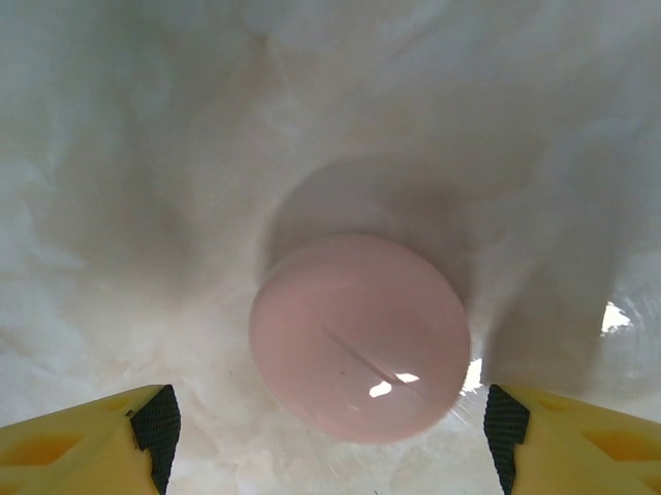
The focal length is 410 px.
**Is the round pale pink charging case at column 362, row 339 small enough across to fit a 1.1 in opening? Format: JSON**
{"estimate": false}

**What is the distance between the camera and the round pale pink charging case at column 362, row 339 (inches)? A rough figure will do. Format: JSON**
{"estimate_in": 3}

